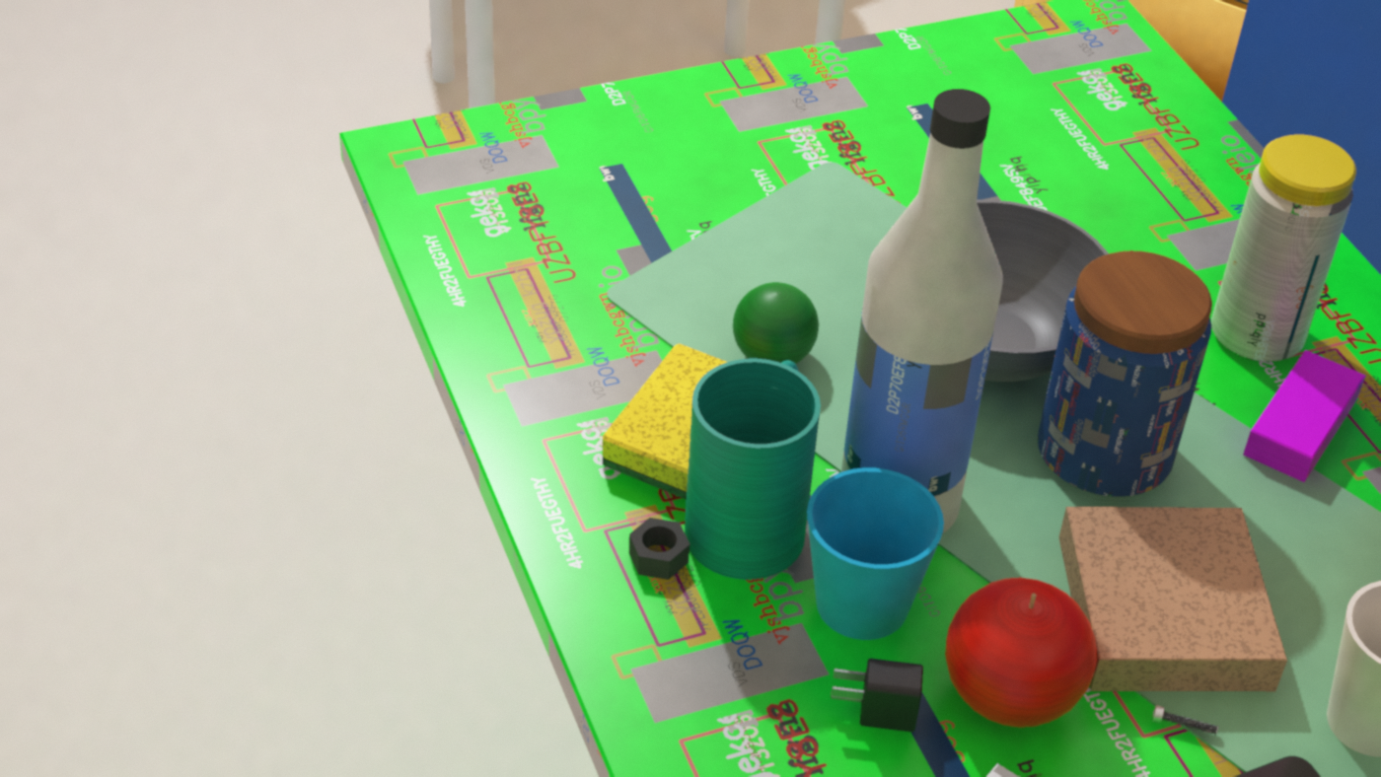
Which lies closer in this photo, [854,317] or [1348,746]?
[1348,746]

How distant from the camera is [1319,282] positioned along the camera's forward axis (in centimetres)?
137.8

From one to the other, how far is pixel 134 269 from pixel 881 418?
138.7cm

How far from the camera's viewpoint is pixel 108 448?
218.5cm

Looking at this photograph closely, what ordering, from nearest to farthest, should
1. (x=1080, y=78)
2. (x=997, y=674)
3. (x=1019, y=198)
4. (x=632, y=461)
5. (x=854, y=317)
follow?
(x=997, y=674) < (x=632, y=461) < (x=854, y=317) < (x=1019, y=198) < (x=1080, y=78)

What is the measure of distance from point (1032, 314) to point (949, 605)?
0.268 metres

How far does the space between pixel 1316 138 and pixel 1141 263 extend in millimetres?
175

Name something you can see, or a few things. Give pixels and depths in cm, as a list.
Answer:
- ball [775,323]: 135.6 cm
- box [1172,599]: 122.5 cm

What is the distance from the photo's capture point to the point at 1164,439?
1.290m

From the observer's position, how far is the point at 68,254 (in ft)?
7.880

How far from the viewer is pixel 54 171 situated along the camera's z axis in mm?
2510

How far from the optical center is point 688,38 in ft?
9.070

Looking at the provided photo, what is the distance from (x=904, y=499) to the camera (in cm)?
123.1

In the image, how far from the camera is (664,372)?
1.351m

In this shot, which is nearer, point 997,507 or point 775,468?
point 775,468

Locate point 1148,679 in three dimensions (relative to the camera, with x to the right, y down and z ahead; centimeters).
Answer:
(26.2, 16.6, 120.5)

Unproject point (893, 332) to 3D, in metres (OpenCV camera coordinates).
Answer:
(0.113, -0.031, 1.179)

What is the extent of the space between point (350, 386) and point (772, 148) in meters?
0.833
